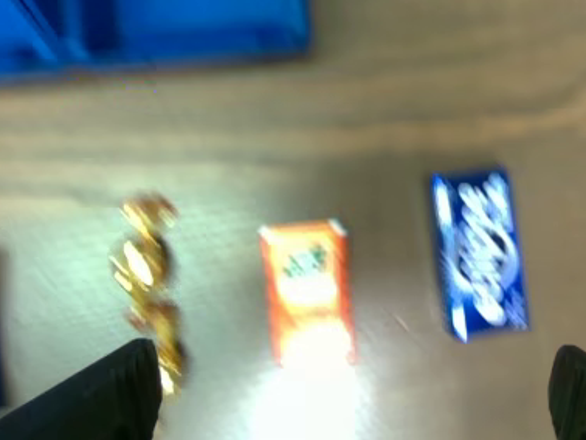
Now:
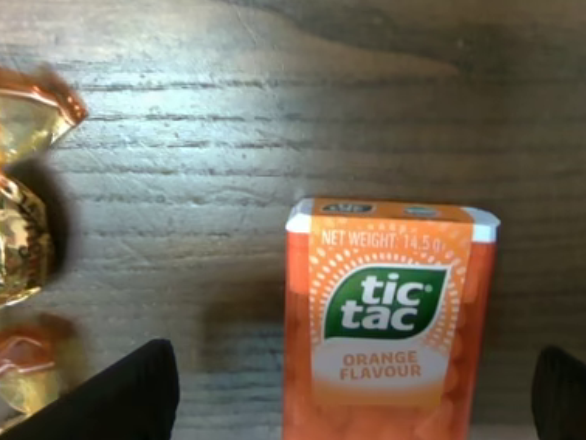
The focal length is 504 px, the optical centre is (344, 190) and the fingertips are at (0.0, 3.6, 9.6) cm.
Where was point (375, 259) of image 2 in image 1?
[298, 246]
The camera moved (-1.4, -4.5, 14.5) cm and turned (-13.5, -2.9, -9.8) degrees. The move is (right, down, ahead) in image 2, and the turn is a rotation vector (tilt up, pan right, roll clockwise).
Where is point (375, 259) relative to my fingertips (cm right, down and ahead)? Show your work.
Same point in image 1: (298, 246)
Lens distortion: small
Corrected for the turn = (298, 246) rotated by (13.5, 2.9, 9.8) degrees = (325, 121)
Disparity in y = 121 - 259 = -138 px
Pixels from centre = 121 - 190 = -69 px
Depth = (focal length · move down - pixels from centre · move ahead) / disparity = (504 · (-4.5) - (-69) · 14.5) / (-138) = (-2268 - (-1000.5)) / (-138) = -1267.5 / (-138) = 9.2 cm
Right of the camera = (x - centre x) · depth / focal length = (375 - 344) · 9.2 / 504 = 0.6 cm
Down from the camera = (y - centre y) · depth / focal length = (259 - 190) · 9.2 / 504 = 1.3 cm
Offset = (right, down, depth) - fingertips = (0.6, 1.3, 9.2) - (0.0, 3.6, 9.6) = (0.6, -2.3, -0.4) cm
Is that point where the fingertips would close? no
